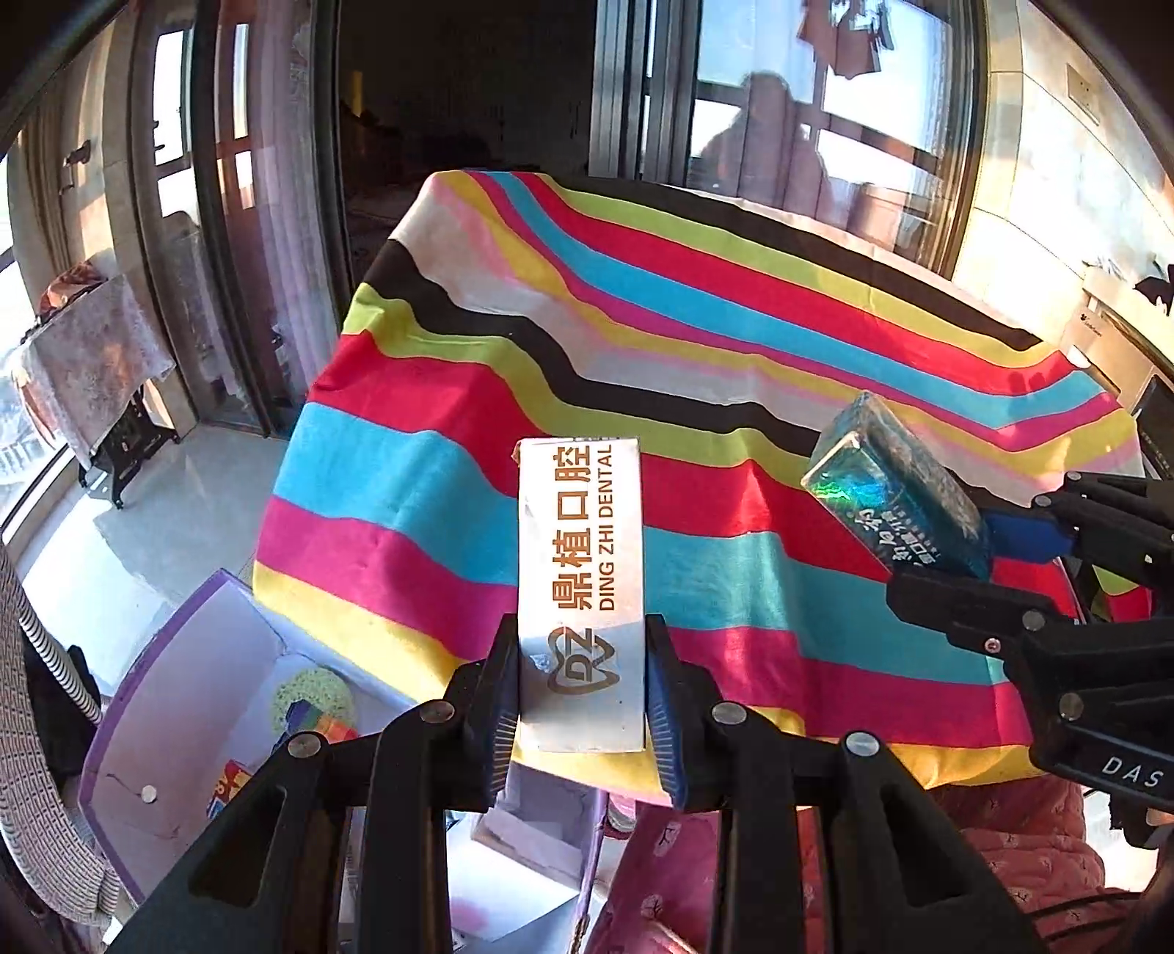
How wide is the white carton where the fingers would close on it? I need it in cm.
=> About 3.1 centimetres.
